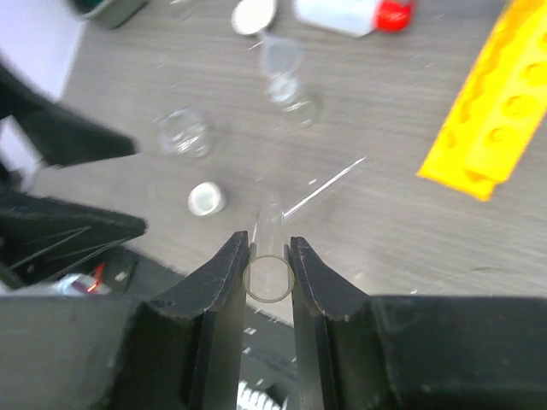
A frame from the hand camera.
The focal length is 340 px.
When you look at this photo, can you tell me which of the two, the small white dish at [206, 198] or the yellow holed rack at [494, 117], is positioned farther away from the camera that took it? the small white dish
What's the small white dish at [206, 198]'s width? 5.3 centimetres
